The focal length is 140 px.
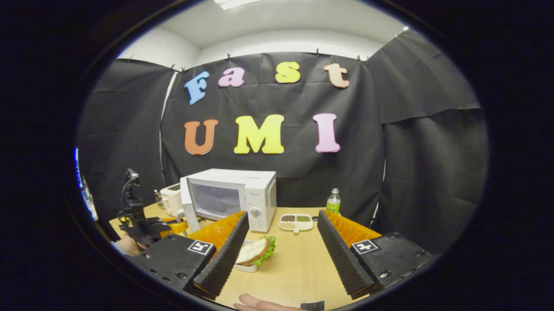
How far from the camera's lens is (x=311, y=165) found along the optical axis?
0.895 meters

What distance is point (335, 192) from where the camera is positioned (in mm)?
531

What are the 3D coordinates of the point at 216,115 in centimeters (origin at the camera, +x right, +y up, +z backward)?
(-48.3, 37.1, -93.8)

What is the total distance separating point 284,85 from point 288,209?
0.966m

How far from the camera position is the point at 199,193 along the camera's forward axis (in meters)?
0.662

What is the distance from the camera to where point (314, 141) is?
2.916ft

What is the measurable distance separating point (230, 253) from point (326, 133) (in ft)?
2.991

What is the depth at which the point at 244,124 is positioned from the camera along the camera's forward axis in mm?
953

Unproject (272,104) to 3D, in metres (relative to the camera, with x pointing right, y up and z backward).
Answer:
(-0.052, 0.441, -0.931)

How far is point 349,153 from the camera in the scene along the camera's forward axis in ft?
2.797

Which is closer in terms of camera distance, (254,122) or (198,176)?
(198,176)

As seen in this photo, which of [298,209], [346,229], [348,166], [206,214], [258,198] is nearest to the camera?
[346,229]

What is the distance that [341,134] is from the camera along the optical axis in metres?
0.854

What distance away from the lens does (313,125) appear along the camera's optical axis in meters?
0.891

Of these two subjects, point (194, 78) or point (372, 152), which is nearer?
point (372, 152)

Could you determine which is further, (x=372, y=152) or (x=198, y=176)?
(x=372, y=152)

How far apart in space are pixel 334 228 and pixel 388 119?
977 millimetres

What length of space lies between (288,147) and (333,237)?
0.847 m

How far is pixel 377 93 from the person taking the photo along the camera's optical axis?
0.745 m

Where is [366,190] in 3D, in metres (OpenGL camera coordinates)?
(0.620, -0.259, -0.818)

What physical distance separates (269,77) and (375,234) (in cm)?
114.8

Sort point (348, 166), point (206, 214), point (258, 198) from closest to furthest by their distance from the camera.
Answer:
point (258, 198), point (206, 214), point (348, 166)

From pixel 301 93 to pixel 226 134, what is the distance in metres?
0.645
